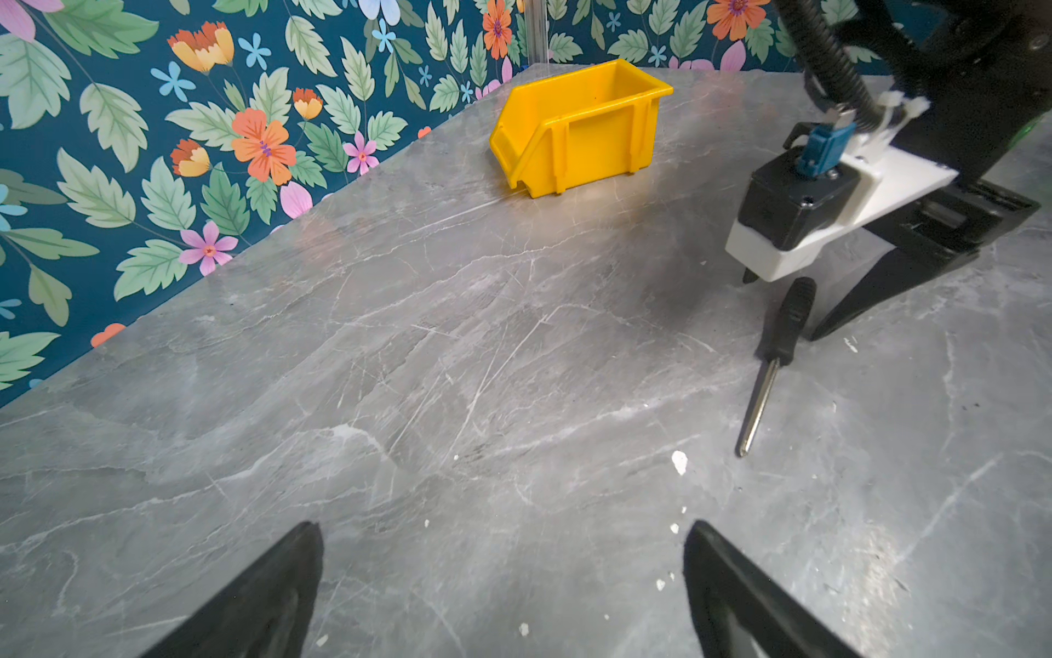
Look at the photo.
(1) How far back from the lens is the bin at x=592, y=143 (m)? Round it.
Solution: 0.40 m
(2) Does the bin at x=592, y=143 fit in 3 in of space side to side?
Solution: no
